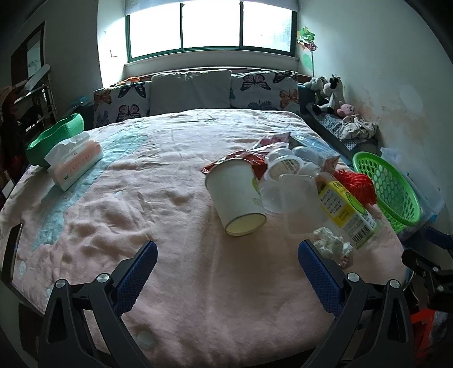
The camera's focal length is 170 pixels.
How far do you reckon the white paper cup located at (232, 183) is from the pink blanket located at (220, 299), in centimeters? 13.8 centimeters
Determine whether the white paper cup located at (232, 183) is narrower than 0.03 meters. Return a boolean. false
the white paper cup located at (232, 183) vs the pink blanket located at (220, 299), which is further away the white paper cup
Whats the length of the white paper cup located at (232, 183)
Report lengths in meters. 0.100 meters
